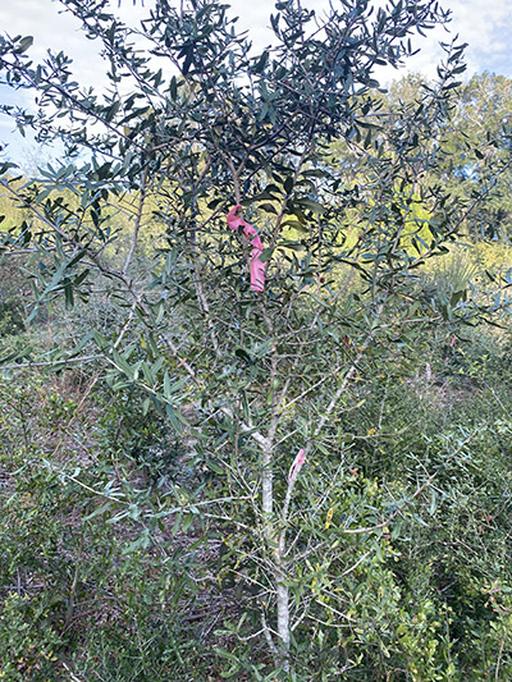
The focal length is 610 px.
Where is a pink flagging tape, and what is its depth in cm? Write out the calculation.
Position in the image: (255, 247)
Endpoints: (236, 206), (264, 288)
Apparent size = sqrt((264 - 236)^2 + (288 - 206)^2) = 87 px
Actual size ≈ 19.0 cm
Depth = focal length * actual size / apparent size = 610 * 19.0 / 87 = 133.2 cm
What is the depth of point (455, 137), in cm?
161.6
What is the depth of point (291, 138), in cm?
143.4
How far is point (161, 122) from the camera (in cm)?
133.3
